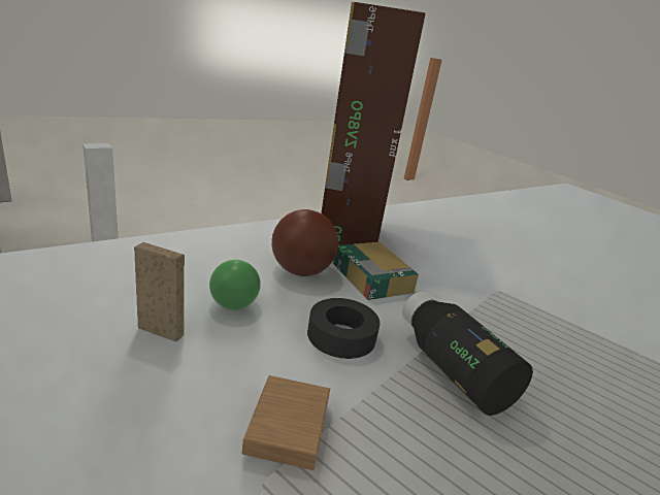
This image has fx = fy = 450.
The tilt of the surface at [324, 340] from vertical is 0°.
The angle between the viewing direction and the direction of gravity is 65°.
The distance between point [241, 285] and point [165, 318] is 6 cm.
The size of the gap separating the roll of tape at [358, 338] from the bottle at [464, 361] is 2 cm.
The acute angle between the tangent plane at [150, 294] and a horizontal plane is 90°.
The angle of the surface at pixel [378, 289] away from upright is 0°.
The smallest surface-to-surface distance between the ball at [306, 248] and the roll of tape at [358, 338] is 5 cm.
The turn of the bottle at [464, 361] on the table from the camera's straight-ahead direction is 31°.
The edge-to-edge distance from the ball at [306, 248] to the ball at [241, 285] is 4 cm.
